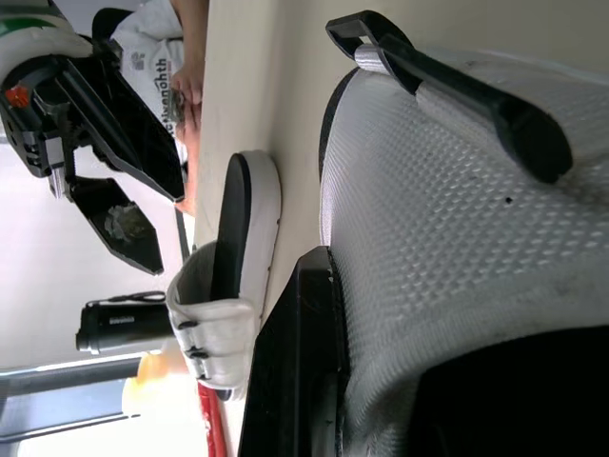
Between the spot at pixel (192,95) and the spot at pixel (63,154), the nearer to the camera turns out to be the spot at pixel (63,154).
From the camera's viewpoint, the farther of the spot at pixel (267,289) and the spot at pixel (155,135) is the spot at pixel (267,289).
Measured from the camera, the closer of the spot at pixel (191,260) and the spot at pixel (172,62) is the spot at pixel (191,260).
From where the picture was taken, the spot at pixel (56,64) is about 165 mm away.
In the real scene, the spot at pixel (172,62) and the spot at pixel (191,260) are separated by 776 mm, point to point.
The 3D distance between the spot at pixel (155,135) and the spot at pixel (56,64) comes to 56 mm.
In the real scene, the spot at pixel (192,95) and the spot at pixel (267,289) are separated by 672 mm, point to point.
